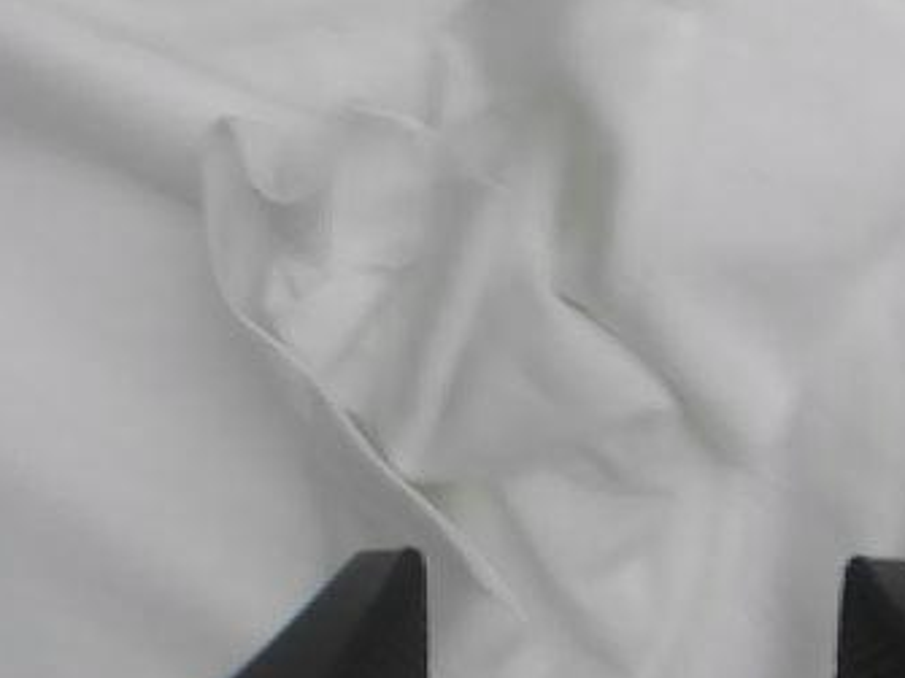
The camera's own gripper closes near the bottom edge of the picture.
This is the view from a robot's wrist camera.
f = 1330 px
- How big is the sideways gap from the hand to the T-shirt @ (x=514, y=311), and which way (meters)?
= left by 0.021
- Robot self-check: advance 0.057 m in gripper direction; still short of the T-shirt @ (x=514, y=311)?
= Yes.
